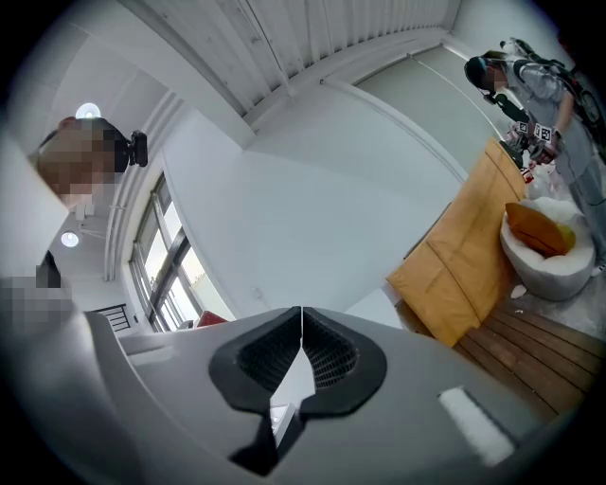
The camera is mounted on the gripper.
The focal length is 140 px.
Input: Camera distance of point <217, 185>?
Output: 121.1 centimeters.
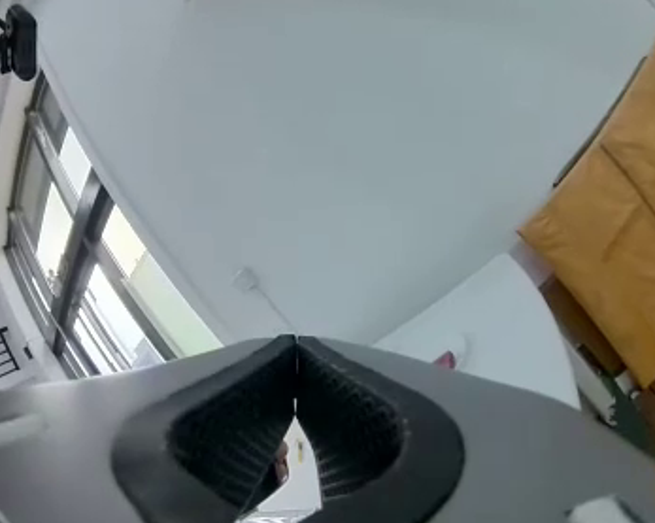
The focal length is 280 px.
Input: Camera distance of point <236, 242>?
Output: 110.5 centimeters.
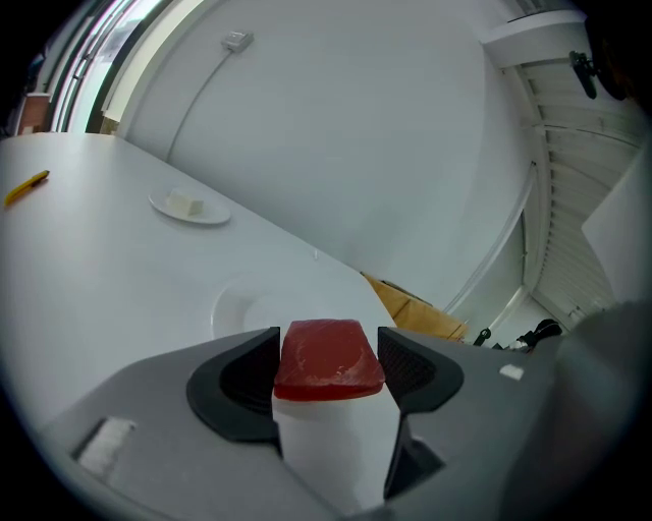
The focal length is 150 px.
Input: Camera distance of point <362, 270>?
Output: 67.2 centimeters.
